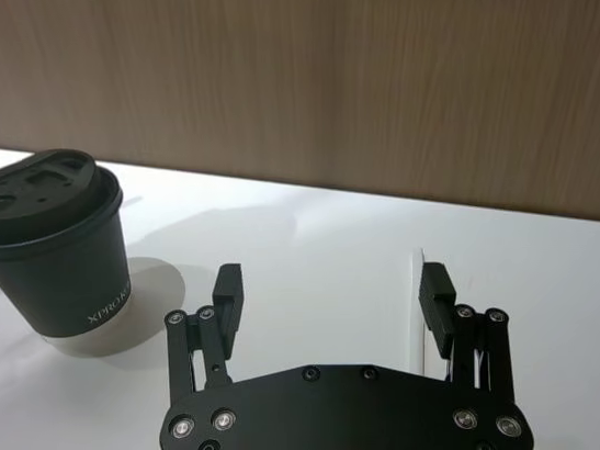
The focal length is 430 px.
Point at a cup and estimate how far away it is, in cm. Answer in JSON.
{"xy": [45, 242], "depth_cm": 22.3}
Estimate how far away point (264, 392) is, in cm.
11.0
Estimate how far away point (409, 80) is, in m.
0.358
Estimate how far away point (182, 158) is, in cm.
46.6
